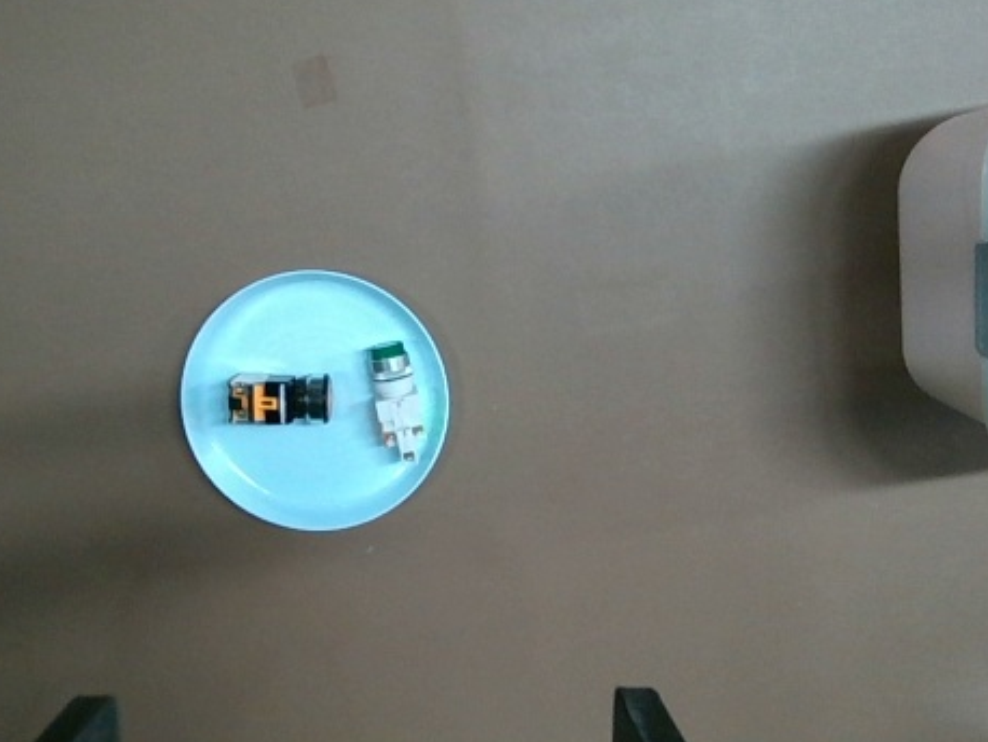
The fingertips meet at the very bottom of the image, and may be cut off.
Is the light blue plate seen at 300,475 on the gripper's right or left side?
For the light blue plate seen at 300,475, it's left.
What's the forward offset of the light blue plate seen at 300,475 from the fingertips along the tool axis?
Roughly 0.438 metres ahead of the tips.
